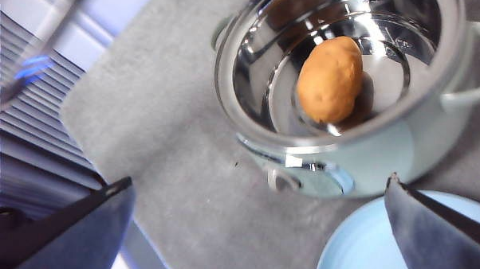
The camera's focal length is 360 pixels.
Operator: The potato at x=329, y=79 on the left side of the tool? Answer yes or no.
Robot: No
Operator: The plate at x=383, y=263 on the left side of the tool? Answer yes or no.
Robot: No
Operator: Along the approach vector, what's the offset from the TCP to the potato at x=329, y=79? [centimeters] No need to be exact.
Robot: 22 centimeters
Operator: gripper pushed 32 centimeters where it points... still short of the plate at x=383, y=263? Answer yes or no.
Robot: No
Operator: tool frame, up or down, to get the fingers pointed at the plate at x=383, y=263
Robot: Down
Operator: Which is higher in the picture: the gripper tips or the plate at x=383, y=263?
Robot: The gripper tips
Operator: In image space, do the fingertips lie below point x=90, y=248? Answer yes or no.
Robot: No
